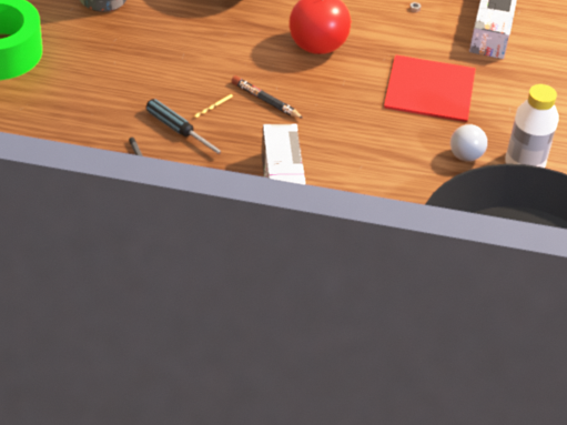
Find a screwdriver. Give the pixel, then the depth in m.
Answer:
[175,121], 1.527 m

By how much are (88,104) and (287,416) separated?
0.840 meters

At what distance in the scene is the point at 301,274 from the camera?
70.7 cm

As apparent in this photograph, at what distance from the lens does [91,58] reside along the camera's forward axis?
1.626 m

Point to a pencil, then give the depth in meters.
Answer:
[265,97], 1.579 meters

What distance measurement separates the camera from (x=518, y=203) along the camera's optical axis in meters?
1.476

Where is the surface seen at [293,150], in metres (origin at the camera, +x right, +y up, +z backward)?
(0.011, 0.070, -1.462)

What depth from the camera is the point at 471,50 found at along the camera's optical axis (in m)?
1.676

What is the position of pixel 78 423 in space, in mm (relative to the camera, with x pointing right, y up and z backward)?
(-134, -138, -847)

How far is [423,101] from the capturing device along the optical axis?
5.241ft

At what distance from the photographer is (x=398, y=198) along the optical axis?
148.2 cm

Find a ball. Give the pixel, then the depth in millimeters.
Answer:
(468, 142), 1502 millimeters

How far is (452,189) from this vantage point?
4.735 feet

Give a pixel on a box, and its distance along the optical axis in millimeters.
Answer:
(497,4), 1689 millimeters

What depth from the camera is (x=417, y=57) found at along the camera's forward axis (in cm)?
166.7
